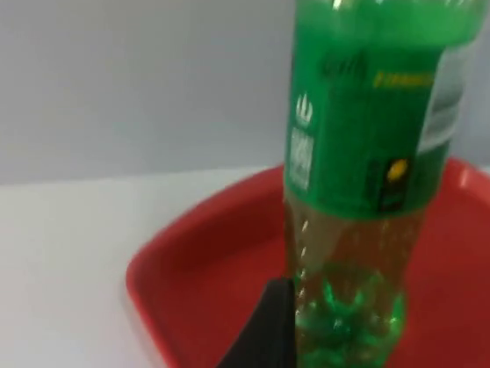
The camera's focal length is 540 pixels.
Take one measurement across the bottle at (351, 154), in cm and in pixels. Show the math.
Actual span ≈ 5.6 cm
Endpoints: (286, 150), (445, 160)
Apparent span = sqrt((445 - 286)^2 + (160 - 150)^2) = 159 px
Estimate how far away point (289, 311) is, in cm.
9.8
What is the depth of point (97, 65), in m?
0.328
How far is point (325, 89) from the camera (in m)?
0.169
